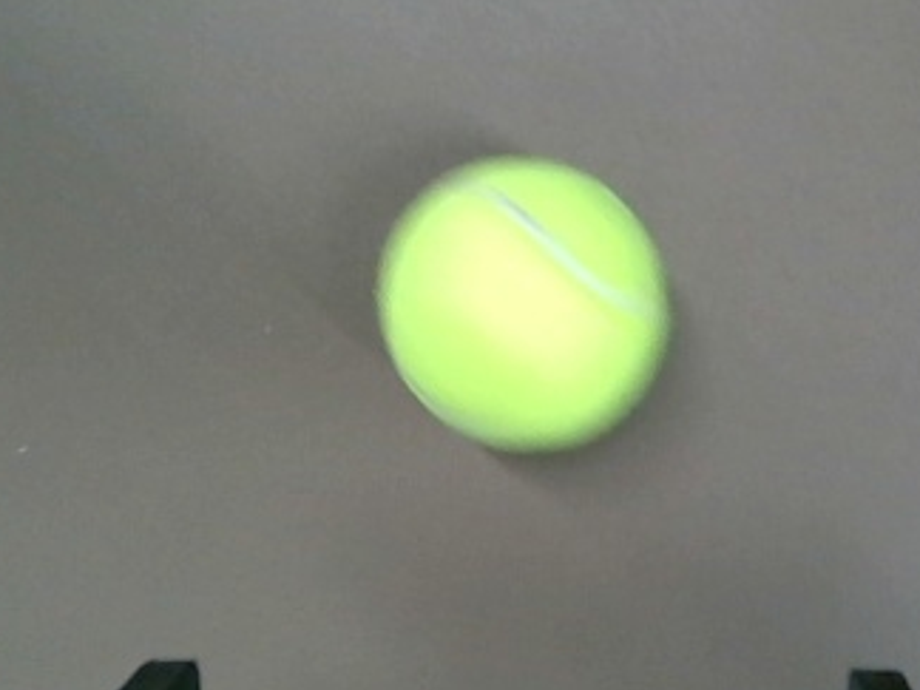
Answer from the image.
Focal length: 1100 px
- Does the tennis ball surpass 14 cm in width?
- No.
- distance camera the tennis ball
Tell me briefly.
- Depth: 24.6 cm.
